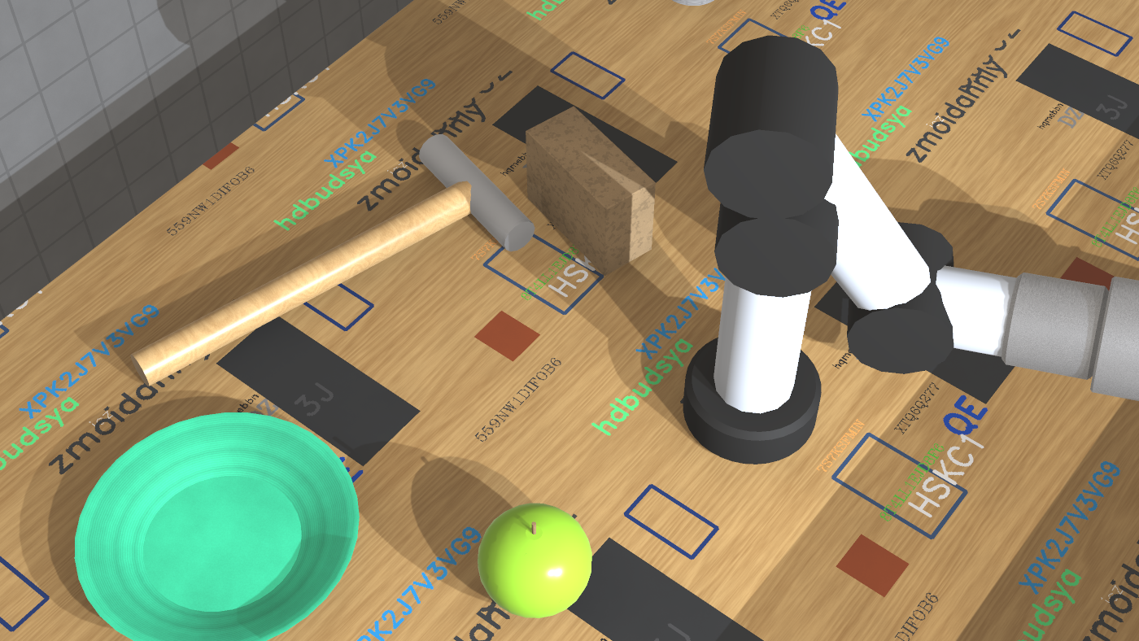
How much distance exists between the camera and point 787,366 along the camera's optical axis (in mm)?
1005

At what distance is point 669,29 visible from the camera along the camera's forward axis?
131.6 cm

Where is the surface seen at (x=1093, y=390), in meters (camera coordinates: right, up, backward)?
(0.327, -0.044, -1.010)

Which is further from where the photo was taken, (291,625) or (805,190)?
(291,625)

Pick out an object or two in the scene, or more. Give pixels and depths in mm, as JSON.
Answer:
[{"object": "hammer", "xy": [347, 260], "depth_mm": 1131}, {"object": "plate", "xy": [217, 530], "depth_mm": 1015}]

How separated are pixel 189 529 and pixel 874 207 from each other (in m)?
0.47

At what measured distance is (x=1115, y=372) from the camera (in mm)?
986

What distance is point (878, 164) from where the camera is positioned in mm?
1221

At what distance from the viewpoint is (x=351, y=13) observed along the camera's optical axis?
1552 millimetres

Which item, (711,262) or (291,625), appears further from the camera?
(711,262)

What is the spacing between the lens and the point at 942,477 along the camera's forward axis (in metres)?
1.04

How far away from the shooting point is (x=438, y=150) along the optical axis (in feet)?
3.92

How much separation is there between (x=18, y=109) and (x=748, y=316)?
0.64 m

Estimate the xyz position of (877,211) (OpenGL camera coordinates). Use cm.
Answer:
(17.9, 6.4, -94.2)

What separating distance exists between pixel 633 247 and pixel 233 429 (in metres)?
0.31

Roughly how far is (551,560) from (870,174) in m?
0.44

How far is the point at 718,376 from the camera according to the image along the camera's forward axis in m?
1.03

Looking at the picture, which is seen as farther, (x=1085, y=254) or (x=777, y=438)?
(x=1085, y=254)
